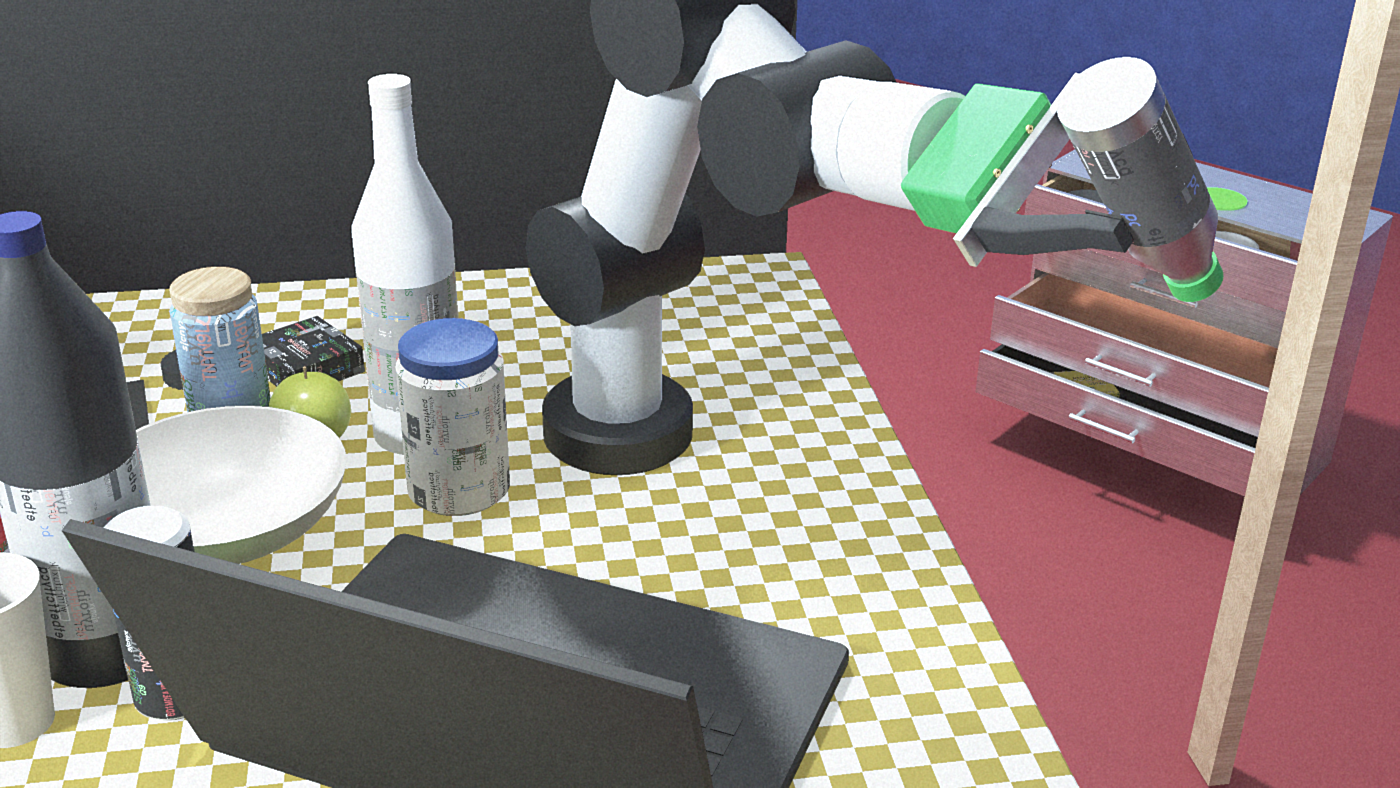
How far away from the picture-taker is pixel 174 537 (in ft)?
3.117

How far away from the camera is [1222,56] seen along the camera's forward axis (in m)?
4.073

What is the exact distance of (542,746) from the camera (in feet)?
2.642

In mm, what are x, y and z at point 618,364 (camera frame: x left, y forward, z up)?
(63, 1233, 23)

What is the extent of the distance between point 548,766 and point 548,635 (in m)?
0.248

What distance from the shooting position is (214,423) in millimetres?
1241

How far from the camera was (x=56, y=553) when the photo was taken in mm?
977

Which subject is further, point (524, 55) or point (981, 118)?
point (524, 55)

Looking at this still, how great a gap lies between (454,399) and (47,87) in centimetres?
66.5

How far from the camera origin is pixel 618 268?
3.832ft

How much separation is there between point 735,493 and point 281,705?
448 millimetres

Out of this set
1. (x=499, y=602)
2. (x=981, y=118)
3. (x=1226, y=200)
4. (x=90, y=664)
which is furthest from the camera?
(x=1226, y=200)

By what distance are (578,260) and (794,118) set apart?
0.829 ft

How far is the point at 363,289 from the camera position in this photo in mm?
1220

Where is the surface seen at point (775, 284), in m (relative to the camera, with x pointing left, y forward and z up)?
(-0.074, 1.559, 0.108)

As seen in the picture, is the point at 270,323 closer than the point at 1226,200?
Yes

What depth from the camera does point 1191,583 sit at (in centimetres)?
260.2
